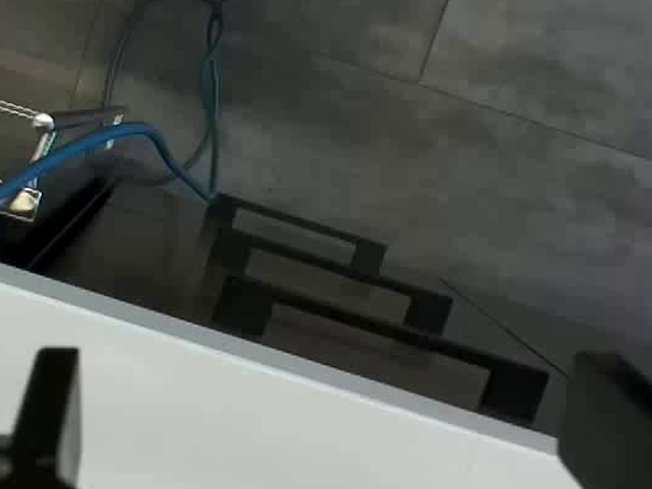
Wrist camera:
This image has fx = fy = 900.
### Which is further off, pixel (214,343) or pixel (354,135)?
pixel (354,135)

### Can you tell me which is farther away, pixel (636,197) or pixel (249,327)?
pixel (636,197)

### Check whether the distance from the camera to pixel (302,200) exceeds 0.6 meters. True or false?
True

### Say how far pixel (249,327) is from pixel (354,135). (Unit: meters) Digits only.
0.81

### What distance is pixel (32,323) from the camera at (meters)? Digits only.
0.45

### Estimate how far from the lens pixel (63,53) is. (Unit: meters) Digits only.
1.27

